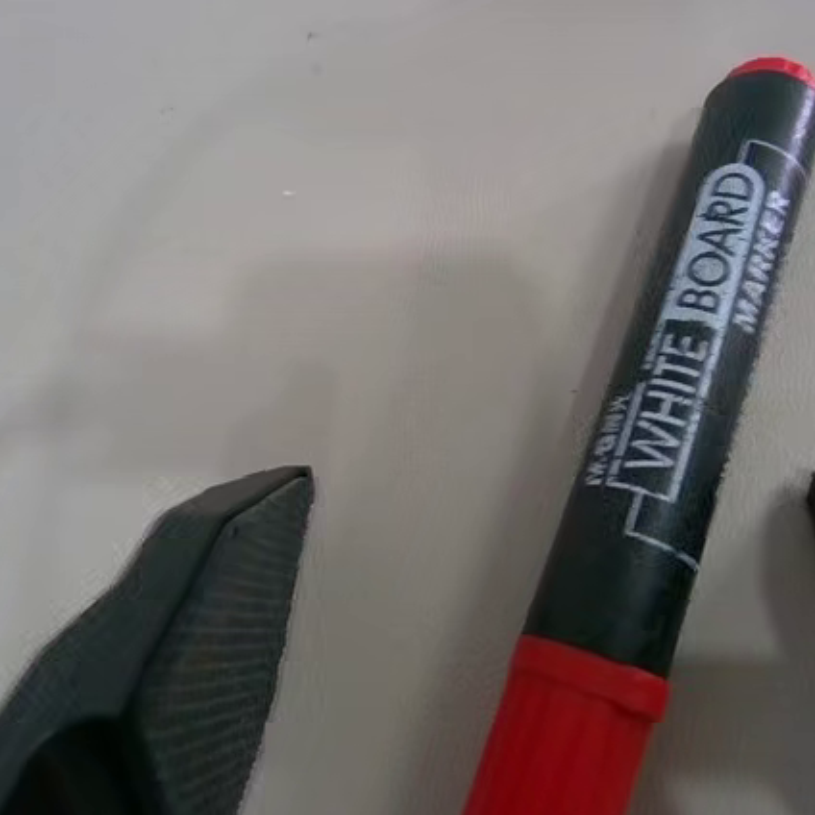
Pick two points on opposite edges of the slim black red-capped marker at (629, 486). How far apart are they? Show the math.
Real size ≈ 1.6 cm
Edges: (579, 470), (711, 512)
Size in the image = √((711 − 579)² + (512 − 470)²) = 139 px
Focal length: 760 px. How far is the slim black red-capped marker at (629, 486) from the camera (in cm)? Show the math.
Depth = focal length × real size / size in the image = 760 × 1.6 / 139 = 8.7 cm
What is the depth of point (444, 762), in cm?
9.4
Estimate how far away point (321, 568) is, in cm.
10.4
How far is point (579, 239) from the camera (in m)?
0.117
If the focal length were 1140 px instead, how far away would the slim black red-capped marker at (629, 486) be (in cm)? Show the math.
Depth = focal length × real size / size in the image = 1140 × 1.6 / 139 = 13.1 cm
